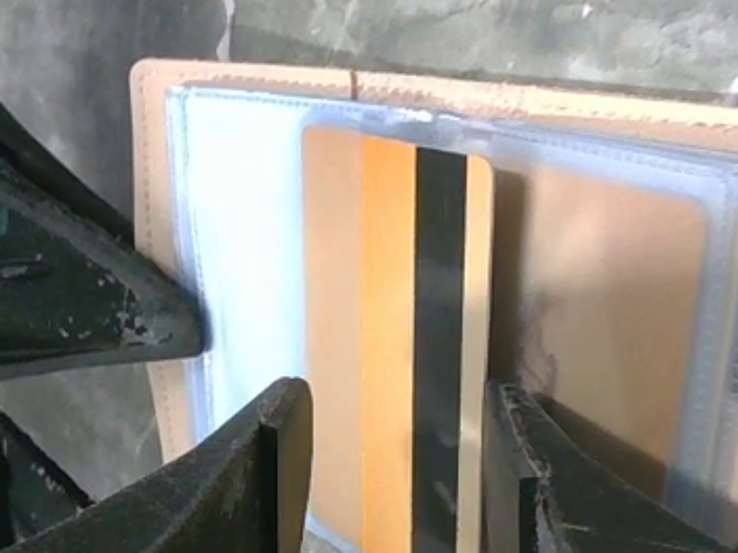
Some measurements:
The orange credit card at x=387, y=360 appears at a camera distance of 17 cm.
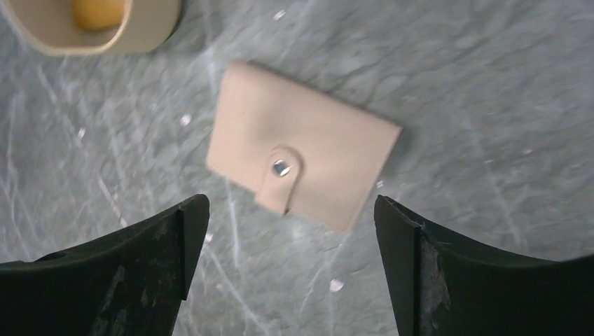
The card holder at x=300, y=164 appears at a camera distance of 18 cm.
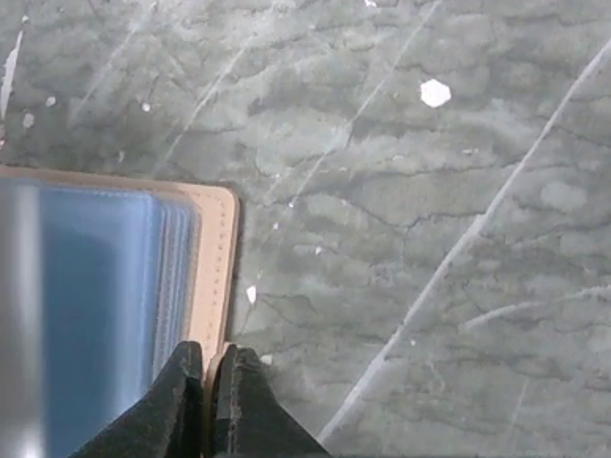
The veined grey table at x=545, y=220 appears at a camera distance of 17 cm.
